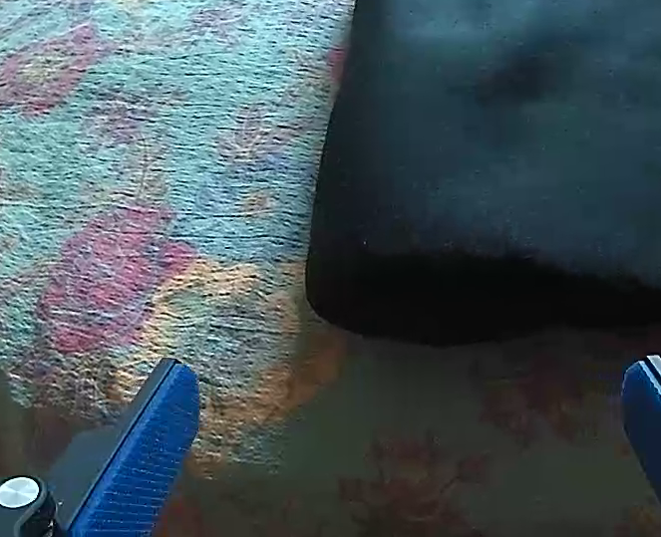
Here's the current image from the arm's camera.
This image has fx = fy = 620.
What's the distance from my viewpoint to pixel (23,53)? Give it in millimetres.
~325 millimetres
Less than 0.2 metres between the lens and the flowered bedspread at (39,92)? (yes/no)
No
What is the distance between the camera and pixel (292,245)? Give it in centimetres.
~22.4 centimetres
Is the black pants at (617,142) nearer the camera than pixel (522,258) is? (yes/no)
No
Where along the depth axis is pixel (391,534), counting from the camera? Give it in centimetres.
~17.6 centimetres
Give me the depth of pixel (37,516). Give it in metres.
~0.073 metres
